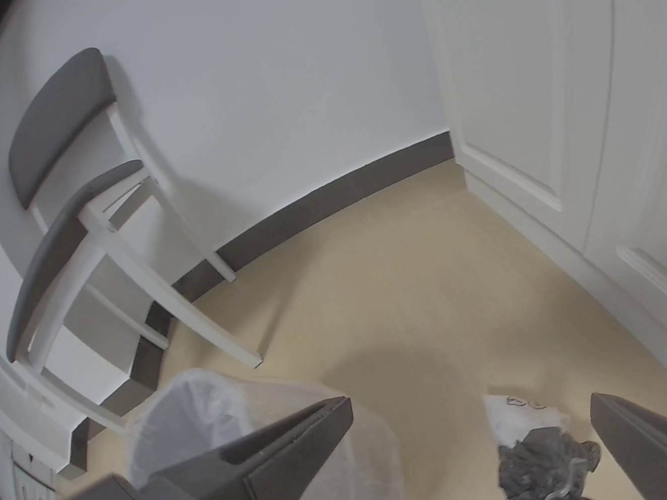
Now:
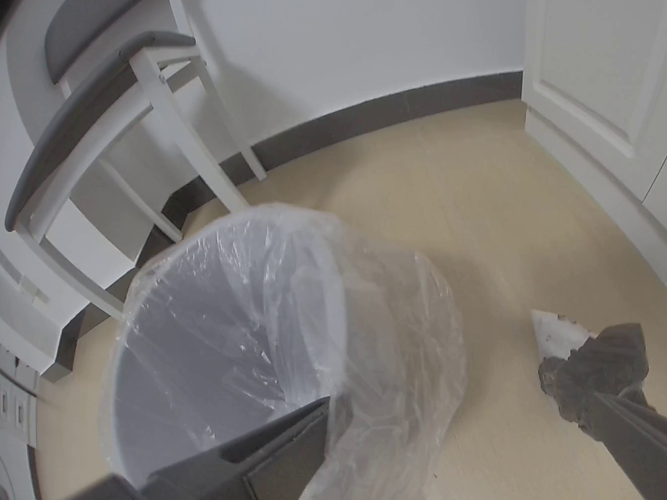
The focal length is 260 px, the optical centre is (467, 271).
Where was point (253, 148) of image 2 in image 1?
[218, 252]
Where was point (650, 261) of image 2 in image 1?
[607, 307]
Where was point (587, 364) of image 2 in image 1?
[515, 466]
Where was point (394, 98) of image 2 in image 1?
[339, 182]
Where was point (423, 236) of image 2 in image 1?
[378, 327]
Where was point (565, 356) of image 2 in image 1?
[511, 446]
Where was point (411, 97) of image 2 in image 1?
[356, 178]
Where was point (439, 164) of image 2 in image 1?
[388, 244]
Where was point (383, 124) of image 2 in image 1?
[335, 209]
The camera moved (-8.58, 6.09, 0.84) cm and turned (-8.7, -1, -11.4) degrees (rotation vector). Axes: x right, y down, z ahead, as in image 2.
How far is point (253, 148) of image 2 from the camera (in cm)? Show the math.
Match in image 1: (218, 252)
Lens distortion: too large to triangulate
Depth by eye ≈ 55.7 cm
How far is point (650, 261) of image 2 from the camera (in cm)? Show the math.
Match in image 1: (607, 307)
Lens distortion: too large to triangulate
Depth by eye ≈ 38.3 cm
